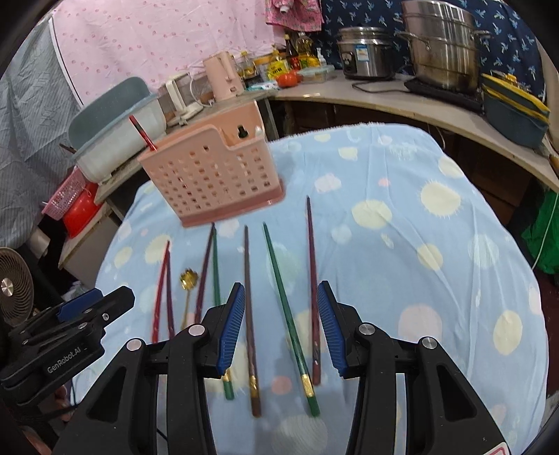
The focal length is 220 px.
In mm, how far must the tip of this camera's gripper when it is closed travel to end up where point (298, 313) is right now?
90

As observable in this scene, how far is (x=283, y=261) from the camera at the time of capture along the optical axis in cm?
25.5

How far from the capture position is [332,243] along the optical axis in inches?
9.90

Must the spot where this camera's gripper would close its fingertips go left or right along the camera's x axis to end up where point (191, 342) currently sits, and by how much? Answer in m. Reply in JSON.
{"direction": "left", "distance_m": 0.034}

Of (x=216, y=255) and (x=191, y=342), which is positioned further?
(x=216, y=255)

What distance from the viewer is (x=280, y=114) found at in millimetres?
934

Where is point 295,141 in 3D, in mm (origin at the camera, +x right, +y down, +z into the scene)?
(30, -197, 427)

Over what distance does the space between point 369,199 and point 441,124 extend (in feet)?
1.18

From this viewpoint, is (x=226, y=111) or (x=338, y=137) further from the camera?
(x=338, y=137)

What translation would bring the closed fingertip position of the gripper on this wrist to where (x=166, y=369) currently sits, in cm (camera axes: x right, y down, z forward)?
(-4.5, 1.4, -6.7)

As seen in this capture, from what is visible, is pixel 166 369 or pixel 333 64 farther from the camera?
pixel 333 64

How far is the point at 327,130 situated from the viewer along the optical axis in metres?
0.44

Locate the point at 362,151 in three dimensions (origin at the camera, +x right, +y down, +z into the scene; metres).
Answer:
(0.143, -0.147, 0.344)

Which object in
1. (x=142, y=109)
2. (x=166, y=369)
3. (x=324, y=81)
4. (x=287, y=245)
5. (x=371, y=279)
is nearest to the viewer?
(x=166, y=369)

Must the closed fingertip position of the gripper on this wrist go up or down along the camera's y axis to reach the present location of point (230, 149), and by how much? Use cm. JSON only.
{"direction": "up", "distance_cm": 14.7}

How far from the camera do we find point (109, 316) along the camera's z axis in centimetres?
10.7

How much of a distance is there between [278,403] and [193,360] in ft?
0.47

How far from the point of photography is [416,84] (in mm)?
477

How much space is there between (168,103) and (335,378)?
1167 mm

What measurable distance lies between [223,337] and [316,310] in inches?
5.70

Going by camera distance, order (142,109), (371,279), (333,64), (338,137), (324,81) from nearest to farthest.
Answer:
(371,279) → (338,137) → (142,109) → (324,81) → (333,64)

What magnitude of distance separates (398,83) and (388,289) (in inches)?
35.48

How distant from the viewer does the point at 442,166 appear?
0.27 metres

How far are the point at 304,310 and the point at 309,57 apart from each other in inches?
48.55

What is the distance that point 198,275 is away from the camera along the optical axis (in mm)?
276

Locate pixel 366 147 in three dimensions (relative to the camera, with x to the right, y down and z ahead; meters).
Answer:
(0.154, -0.160, 0.349)

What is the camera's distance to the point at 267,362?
18.1cm
